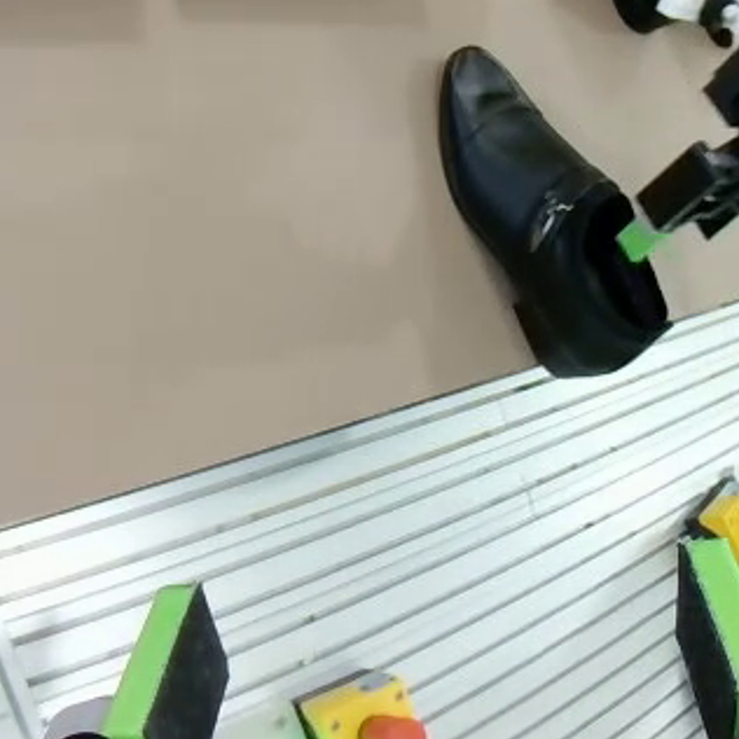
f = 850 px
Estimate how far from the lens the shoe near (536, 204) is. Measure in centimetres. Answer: ~59 cm
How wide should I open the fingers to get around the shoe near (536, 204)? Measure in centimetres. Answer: ~10 cm
